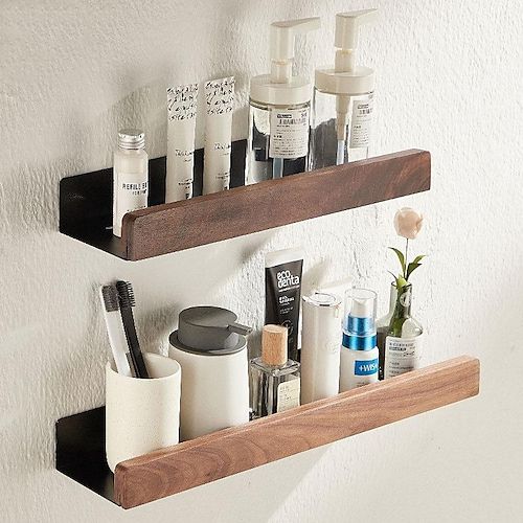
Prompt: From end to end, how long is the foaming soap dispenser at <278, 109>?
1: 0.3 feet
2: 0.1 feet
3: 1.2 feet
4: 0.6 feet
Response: 4

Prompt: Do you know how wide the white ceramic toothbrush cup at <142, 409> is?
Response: 0.3 feet

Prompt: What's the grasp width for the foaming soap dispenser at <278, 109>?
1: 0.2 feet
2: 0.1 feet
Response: 1

